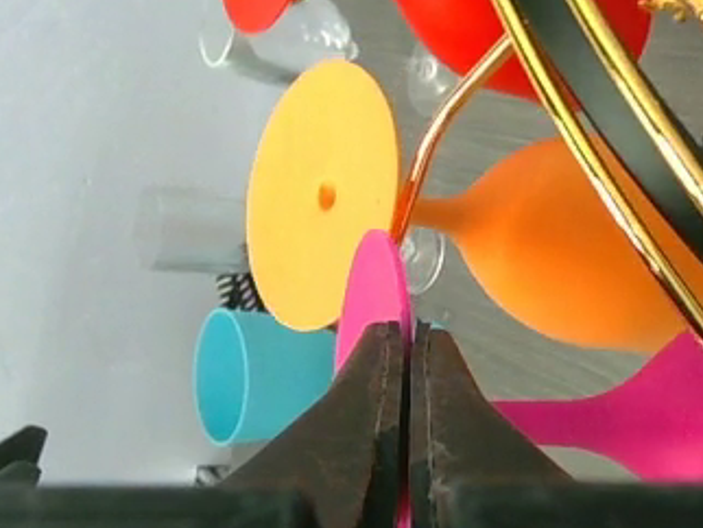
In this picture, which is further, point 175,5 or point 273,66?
point 175,5

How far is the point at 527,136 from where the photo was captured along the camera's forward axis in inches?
22.12

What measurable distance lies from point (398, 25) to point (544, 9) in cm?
56.8

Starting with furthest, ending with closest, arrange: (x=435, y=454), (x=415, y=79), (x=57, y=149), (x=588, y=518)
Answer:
(x=57, y=149), (x=415, y=79), (x=435, y=454), (x=588, y=518)

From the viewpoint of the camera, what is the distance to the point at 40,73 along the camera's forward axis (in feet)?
2.56

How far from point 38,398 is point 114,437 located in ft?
0.31

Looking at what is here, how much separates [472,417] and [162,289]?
0.82 meters

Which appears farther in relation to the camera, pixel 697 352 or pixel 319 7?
pixel 319 7

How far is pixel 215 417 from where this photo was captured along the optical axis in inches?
22.47

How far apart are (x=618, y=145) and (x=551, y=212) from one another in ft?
0.37

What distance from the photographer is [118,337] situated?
887 millimetres

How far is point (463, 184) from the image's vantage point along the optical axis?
615mm

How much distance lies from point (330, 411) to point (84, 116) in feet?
2.51

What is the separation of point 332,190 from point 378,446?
151mm

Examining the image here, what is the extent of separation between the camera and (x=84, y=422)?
0.89 metres

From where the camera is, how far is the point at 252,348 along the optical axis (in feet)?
1.73

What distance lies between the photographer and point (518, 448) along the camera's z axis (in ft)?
0.29

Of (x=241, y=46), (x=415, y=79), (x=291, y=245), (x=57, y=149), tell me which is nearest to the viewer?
(x=291, y=245)

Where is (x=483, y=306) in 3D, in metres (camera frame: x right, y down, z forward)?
(0.092, 0.029, 0.590)

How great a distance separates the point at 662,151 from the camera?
140mm

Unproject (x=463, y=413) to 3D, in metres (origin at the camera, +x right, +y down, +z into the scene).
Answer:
(0.013, 0.017, 0.100)

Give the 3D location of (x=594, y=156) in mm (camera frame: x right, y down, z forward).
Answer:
(43, -19, 149)

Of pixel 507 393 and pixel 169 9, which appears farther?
pixel 169 9
